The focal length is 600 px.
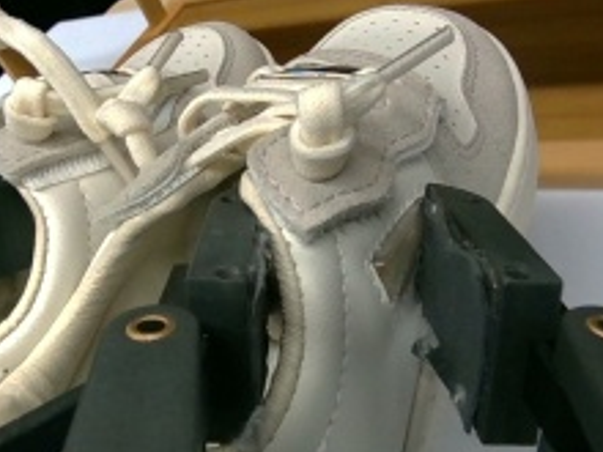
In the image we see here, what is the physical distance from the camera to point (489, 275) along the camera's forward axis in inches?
2.98

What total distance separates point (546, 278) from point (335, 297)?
29mm

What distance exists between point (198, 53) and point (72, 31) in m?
0.447

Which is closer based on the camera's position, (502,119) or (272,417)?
(272,417)

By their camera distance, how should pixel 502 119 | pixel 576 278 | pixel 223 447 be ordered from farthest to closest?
pixel 576 278 → pixel 502 119 → pixel 223 447

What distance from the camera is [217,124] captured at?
11.9 cm

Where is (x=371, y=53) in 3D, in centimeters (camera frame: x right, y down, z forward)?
(1.7, -4.3, 14.6)

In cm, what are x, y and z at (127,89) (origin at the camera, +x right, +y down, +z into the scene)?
(-4.3, -3.3, 14.3)

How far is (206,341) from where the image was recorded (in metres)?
0.076

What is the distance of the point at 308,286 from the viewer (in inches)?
3.43

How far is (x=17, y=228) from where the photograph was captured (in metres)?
0.130

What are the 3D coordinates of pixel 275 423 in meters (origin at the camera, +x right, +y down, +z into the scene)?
(-0.004, 0.028, 0.085)

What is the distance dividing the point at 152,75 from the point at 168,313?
0.297 feet

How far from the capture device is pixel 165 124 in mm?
144

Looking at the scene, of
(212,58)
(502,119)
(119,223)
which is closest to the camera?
(119,223)

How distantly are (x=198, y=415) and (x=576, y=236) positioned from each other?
0.210m

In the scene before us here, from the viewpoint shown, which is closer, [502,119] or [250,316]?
[250,316]

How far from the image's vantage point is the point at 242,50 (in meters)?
0.177

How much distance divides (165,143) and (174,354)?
8.1cm

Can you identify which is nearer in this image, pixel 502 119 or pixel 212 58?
pixel 502 119

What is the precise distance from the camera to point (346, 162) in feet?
0.315

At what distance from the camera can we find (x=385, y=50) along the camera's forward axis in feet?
0.486

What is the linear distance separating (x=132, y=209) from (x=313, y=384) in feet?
0.159
